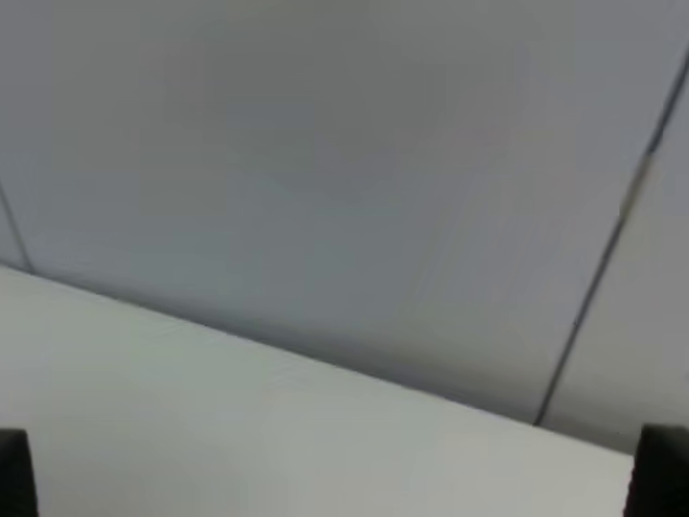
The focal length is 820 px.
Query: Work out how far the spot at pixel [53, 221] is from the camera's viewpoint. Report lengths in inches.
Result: About 22.6 in from the camera.
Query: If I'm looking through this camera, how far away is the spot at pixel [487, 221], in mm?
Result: Roughly 426 mm.
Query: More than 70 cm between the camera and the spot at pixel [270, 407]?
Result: no
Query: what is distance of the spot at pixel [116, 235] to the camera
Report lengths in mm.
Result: 560 mm, roughly.
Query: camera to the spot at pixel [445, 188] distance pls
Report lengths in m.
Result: 0.418 m or so.
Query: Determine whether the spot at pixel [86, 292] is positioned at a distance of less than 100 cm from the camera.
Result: yes
